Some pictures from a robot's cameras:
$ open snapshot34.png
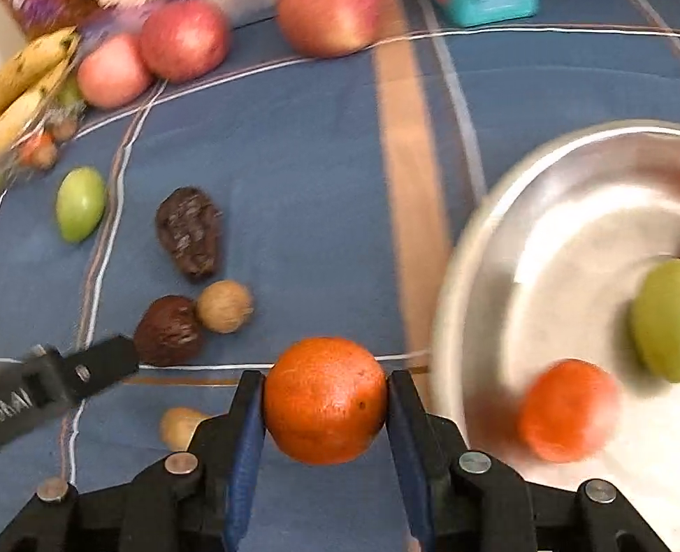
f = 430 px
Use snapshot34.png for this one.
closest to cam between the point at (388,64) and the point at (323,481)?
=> The point at (323,481) is the nearer one.
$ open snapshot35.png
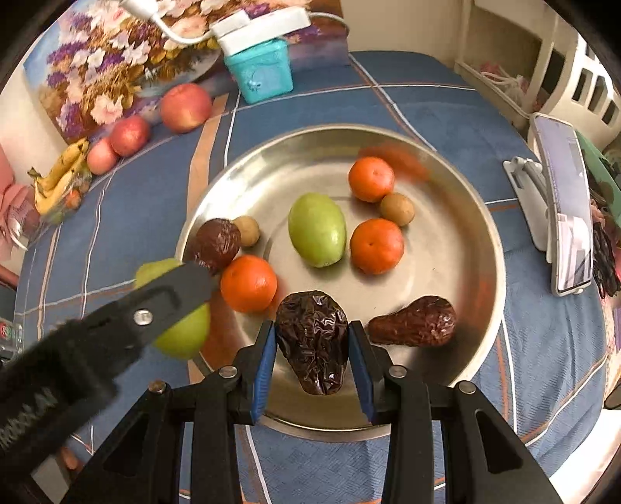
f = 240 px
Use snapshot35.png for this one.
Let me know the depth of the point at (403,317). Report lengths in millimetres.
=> It's 128 millimetres away.
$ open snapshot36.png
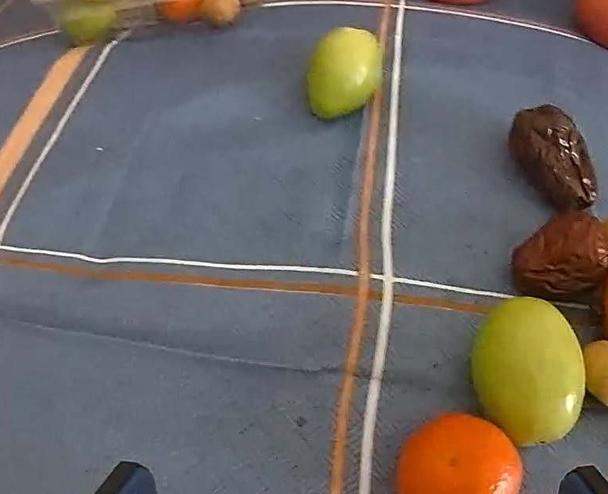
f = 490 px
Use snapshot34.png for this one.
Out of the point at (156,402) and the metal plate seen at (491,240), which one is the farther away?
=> Probably the point at (156,402).
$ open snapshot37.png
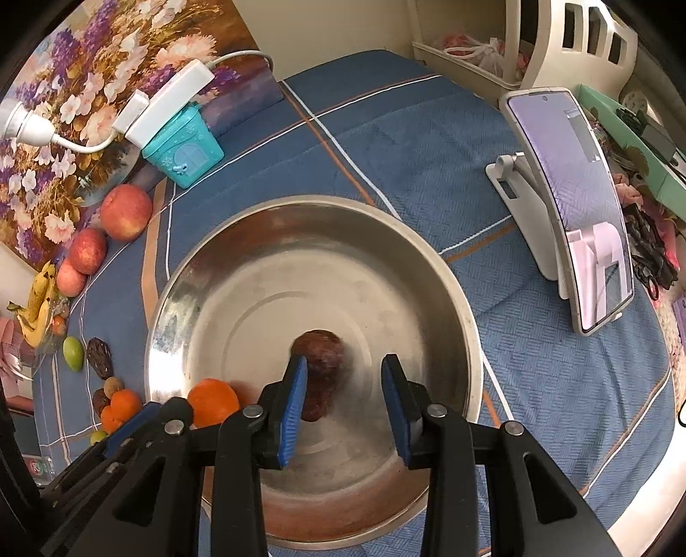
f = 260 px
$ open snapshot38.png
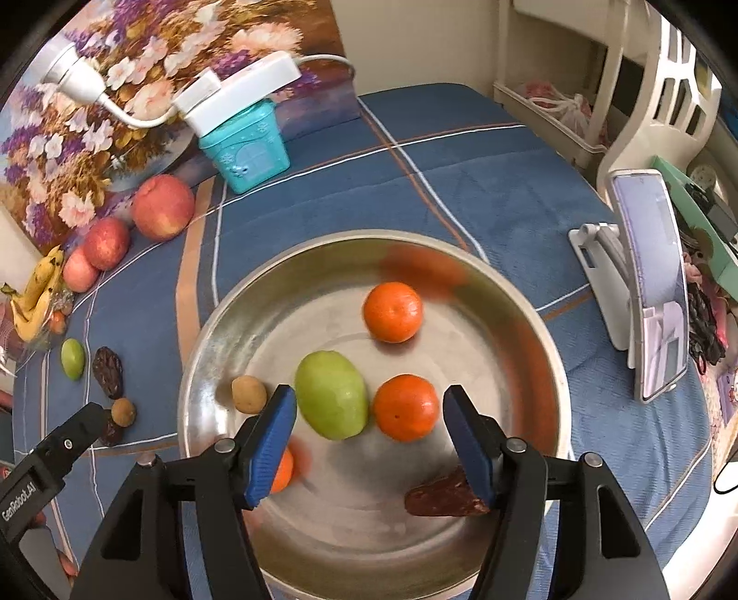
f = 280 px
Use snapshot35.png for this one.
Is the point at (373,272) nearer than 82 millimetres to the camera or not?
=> no
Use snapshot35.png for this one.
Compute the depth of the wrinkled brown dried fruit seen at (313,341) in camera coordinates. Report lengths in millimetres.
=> Depth: 104 millimetres.
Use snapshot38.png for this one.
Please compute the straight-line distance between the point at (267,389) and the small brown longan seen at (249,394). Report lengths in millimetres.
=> Roughly 18 millimetres in a straight line.
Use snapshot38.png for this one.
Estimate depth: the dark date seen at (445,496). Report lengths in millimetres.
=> Roughly 117 millimetres from the viewpoint.
